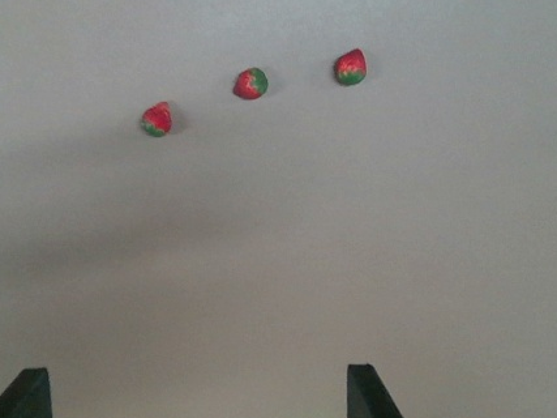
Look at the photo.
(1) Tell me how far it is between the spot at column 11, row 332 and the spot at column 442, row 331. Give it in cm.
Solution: ~53.6 centimeters
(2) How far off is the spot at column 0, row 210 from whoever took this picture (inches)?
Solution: ~21.6 inches
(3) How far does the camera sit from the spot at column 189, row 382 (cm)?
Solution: ~64.3 centimeters
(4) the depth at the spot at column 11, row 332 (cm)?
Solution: ~59.8 centimeters
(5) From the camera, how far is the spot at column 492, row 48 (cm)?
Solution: ~54.7 centimeters
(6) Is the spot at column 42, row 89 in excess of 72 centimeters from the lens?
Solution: no
